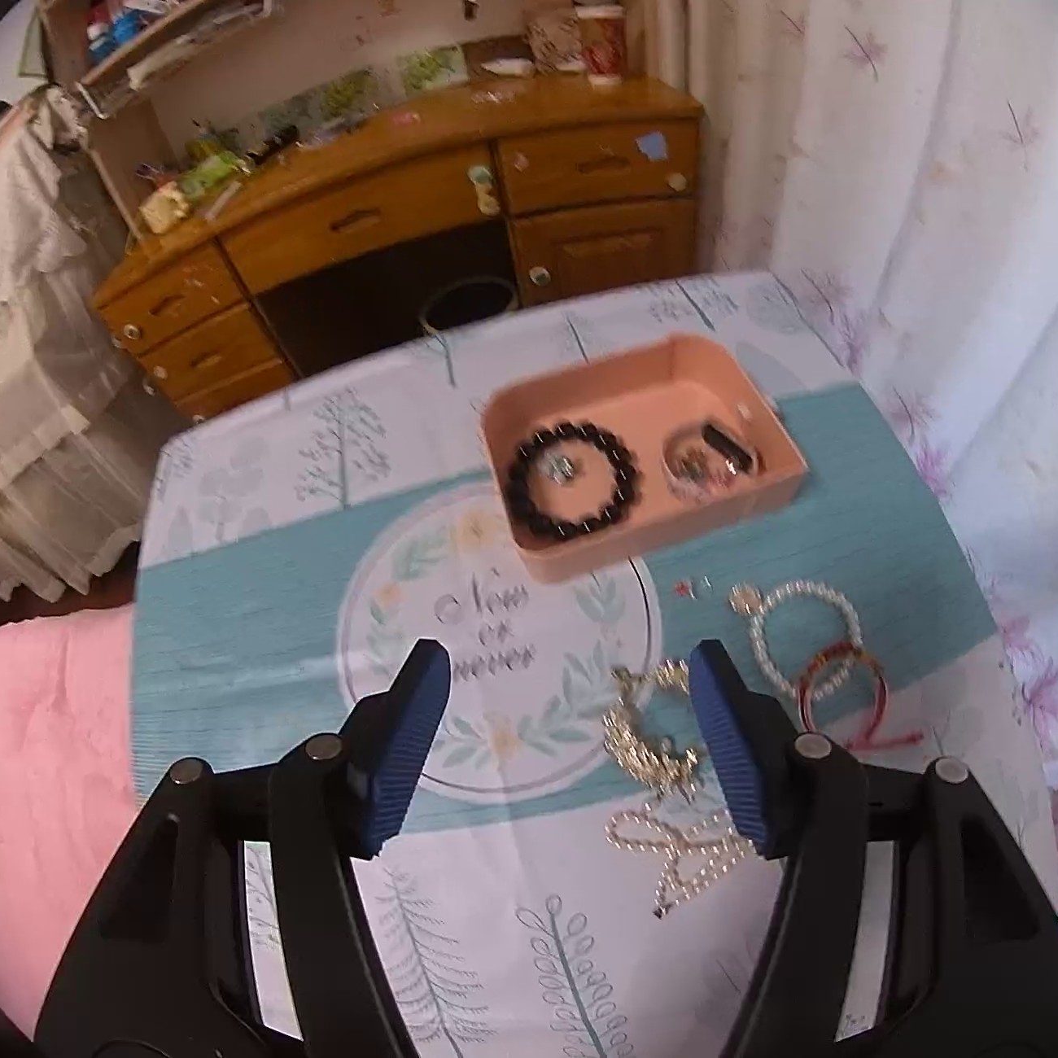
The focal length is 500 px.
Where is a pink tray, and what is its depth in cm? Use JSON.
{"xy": [780, 490], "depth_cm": 28.7}
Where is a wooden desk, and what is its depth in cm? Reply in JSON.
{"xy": [421, 203], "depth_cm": 67.7}
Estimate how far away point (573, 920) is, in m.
0.205
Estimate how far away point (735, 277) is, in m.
0.441
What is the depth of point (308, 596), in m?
0.314
